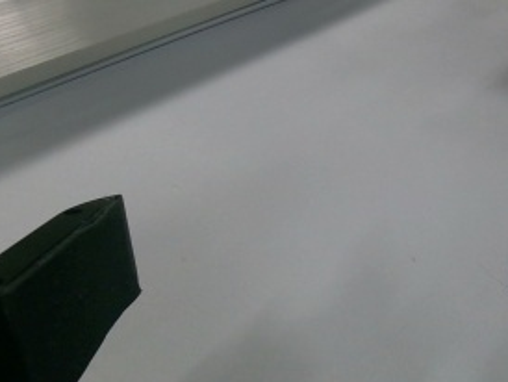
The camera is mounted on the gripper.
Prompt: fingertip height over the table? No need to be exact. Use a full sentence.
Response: To bring its tips level with the table, the hand must descend 50 mm.

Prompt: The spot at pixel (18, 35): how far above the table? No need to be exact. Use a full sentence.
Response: Measured up from the table, the spot at pixel (18, 35) is at 16 mm.

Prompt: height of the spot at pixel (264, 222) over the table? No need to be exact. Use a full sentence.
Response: Measured up from the table, the spot at pixel (264, 222) is at 0 mm.

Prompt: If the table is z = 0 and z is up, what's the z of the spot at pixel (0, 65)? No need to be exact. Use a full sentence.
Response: Measured up from the table, the spot at pixel (0, 65) is at 16 mm.

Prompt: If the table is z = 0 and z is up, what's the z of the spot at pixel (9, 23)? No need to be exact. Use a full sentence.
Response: The spot at pixel (9, 23) is 16 mm above the table.

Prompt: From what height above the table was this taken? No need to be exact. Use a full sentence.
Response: The camera is 140 mm above the table.

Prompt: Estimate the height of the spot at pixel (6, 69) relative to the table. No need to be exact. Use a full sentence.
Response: Measured up from the table, the spot at pixel (6, 69) is at 16 mm.

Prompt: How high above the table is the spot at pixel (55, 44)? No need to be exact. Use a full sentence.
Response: Relative to the table, the height of the spot at pixel (55, 44) is 16 mm.

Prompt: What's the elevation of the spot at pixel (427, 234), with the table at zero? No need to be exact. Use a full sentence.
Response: The spot at pixel (427, 234) is 0 mm above the table.

